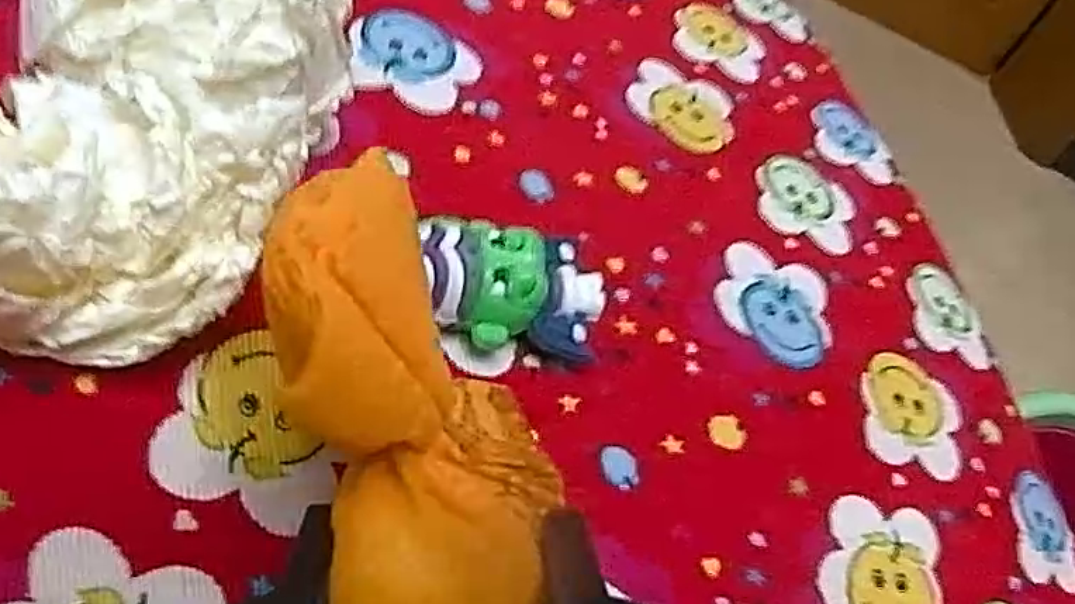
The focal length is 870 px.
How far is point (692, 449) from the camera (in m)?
0.176
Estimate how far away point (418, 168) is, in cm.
19.7
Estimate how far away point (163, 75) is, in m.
0.150
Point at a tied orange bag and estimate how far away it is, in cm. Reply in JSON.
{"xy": [446, 496], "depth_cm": 10.7}
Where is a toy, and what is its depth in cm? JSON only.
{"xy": [501, 286], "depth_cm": 16.6}
